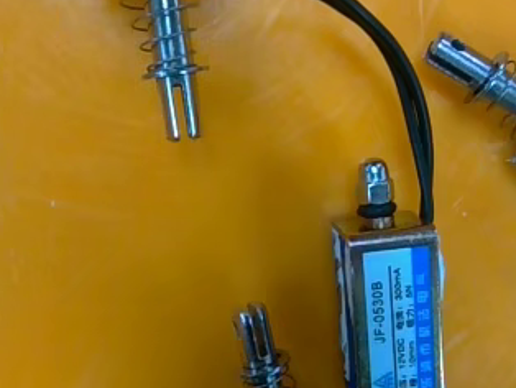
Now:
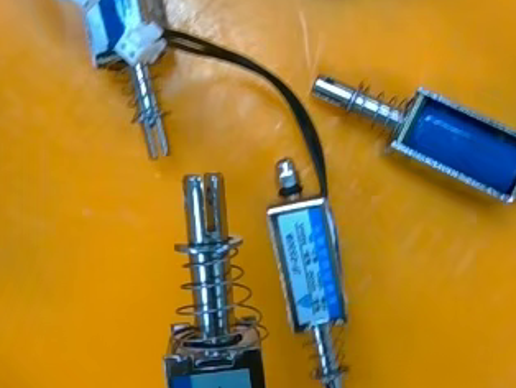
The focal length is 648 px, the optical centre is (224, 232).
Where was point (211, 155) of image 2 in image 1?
[252, 137]
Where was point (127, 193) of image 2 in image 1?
[121, 182]
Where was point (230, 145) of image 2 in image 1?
[287, 125]
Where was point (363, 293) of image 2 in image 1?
[449, 356]
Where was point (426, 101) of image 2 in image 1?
out of view
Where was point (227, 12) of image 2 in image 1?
out of view
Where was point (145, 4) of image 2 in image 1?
out of view
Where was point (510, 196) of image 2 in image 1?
out of view
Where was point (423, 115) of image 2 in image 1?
out of view
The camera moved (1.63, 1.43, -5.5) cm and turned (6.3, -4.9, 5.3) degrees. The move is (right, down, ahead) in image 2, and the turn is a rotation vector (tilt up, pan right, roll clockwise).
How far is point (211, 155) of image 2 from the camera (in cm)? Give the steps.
Same point in image 1: (252, 137)
Lens distortion: small
Without the rotation = (252, 137) rotated by (-6.3, 4.9, -5.3) degrees = (302, 204)
Shift in x = 302 - 211 = 91 px
Pixels from centre = 302 - 224 = 78 px
Depth = (focal length * move right - pixels from centre * move ahead) / shift = (648 * 1.63 - 78 * (-5.5)) / 91 = (1056.24 - (-429)) / 91 = 1485.24 / 91 = 16.3 cm
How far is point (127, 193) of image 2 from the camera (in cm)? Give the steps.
Same point in image 1: (121, 182)
Lens distortion: small
Without the rotation = (121, 182) rotated by (-6.3, 4.9, -5.3) degrees = (176, 261)
Shift in y = 261 - 193 = 68 px
Pixels from centre = 261 - 232 = 29 px
Depth = (focal length * move down - pixels from centre * move ahead) / shift = (648 * 1.43 - 29 * (-5.5)) / 68 = (926.64 - (-159.5)) / 68 = 1086.14 / 68 = 16.0 cm
